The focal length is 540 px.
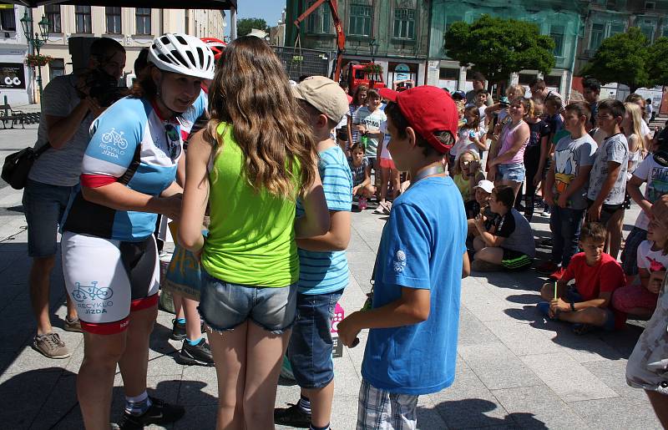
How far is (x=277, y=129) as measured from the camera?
1.96 metres

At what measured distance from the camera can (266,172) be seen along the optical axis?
1.89m

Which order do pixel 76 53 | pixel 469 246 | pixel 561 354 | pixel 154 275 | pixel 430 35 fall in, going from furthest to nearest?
pixel 430 35 > pixel 469 246 > pixel 561 354 > pixel 76 53 > pixel 154 275

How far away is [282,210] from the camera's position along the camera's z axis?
79.7 inches

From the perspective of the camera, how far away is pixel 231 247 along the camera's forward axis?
1980 millimetres

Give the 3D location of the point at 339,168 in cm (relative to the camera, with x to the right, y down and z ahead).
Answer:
(2, -20, 236)

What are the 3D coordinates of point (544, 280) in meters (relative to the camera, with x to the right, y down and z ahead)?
(2.16, 0.67, 5.59)

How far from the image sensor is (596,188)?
5352mm

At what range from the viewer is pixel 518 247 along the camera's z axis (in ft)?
19.0

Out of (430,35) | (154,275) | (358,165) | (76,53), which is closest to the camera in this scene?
(154,275)

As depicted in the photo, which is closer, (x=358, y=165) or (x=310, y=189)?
(x=310, y=189)

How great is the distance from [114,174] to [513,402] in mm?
2525

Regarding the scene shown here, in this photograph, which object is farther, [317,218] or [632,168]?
[632,168]

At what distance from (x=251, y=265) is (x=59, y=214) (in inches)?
86.2

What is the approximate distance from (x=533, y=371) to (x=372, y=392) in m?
2.04

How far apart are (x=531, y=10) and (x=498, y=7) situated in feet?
10.5

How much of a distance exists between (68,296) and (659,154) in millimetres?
4000

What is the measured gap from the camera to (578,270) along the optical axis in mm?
4539

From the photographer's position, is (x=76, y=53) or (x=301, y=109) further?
(x=76, y=53)

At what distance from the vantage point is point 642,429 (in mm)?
2943

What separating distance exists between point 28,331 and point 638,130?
682 centimetres

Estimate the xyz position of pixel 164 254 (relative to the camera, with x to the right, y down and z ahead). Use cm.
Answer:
(-139, 32, 445)

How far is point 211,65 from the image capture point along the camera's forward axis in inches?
90.7
